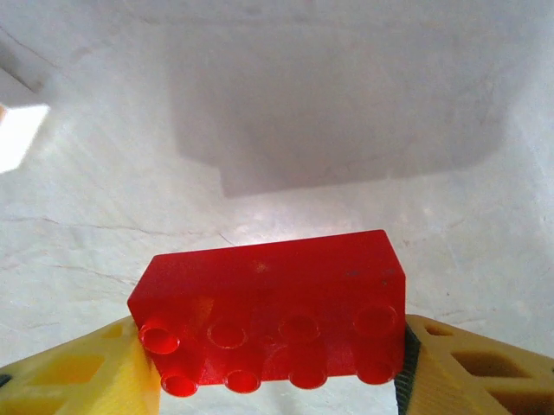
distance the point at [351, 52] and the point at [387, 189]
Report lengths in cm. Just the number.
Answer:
5.3
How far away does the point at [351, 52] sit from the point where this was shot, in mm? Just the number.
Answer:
116
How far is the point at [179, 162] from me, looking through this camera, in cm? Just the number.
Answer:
13.5
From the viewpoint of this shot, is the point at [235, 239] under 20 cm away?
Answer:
yes
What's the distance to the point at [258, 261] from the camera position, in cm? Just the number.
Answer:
8.4
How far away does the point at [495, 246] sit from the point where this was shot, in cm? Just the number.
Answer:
13.9
